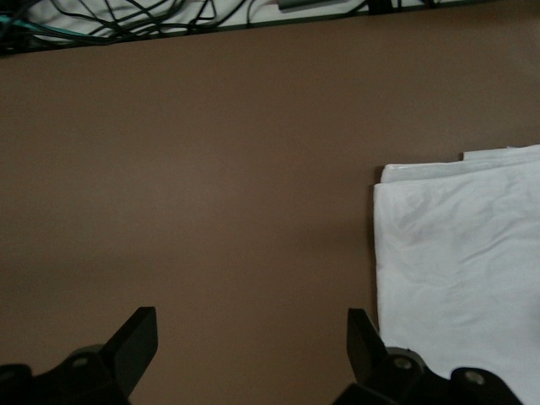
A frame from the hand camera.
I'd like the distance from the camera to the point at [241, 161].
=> about 474 millimetres
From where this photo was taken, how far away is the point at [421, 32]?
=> about 453 millimetres
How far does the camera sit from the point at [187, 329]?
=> about 493 millimetres
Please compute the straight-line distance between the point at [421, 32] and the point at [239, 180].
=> about 329 millimetres
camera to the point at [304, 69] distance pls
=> about 462 millimetres
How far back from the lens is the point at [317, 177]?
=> about 471 millimetres
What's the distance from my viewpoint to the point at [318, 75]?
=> about 462 millimetres
